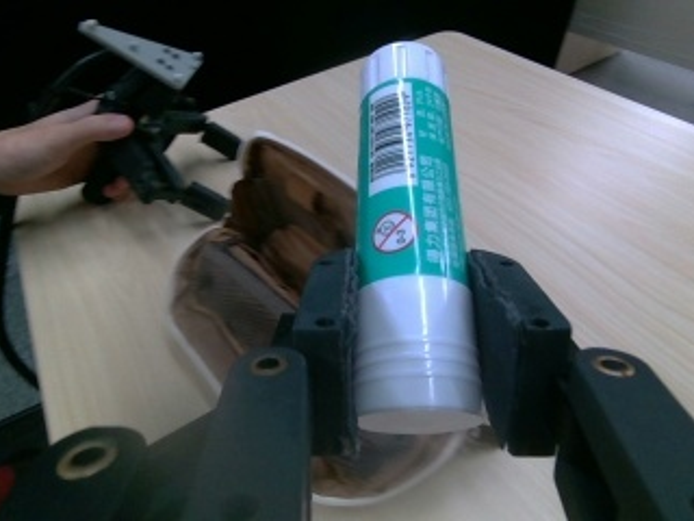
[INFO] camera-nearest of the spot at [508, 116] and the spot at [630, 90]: spot at [508, 116]
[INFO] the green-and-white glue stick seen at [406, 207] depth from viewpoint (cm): 11.4
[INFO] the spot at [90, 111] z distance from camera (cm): 39.1
